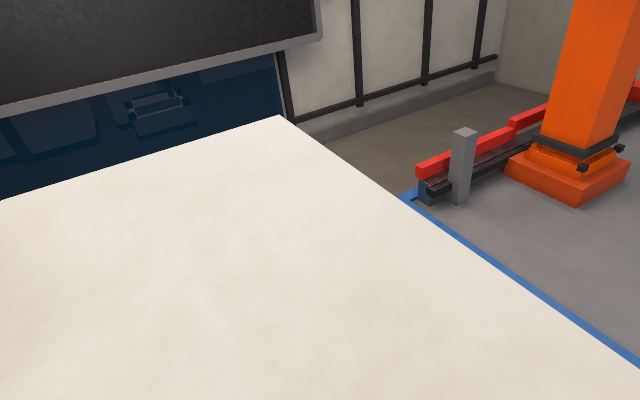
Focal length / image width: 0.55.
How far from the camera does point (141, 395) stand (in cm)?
43.9

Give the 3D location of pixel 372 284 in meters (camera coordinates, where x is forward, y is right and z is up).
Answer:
(0.540, 0.079, -0.127)

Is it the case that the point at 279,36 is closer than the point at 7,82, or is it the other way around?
the point at 7,82

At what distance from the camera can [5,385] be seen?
470 mm

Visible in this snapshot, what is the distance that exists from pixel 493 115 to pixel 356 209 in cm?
434.8

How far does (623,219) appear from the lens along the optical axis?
1465 mm

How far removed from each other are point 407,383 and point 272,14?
336.2 centimetres

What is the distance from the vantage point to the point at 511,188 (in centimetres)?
171.5

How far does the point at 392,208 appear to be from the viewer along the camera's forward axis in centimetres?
68.5

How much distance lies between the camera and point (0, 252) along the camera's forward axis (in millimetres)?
707

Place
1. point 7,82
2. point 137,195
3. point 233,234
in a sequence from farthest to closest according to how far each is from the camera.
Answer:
point 7,82 > point 137,195 > point 233,234

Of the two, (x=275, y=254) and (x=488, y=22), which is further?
(x=488, y=22)

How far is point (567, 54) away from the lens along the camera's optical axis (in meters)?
1.43

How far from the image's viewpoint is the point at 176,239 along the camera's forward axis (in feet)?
2.23

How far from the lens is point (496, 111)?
4.47 metres

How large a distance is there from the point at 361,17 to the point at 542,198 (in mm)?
2965

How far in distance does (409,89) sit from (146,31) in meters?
3.08

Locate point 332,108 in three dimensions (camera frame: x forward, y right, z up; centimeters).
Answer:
(408.5, 14.2, 103.7)

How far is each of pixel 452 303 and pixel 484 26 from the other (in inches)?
207.04

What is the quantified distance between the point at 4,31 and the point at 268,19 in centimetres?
188.1

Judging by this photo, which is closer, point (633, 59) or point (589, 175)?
point (633, 59)

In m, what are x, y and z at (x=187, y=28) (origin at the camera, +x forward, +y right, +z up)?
(2.906, -1.069, 1.383)

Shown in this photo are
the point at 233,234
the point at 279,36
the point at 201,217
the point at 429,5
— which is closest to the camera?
the point at 233,234
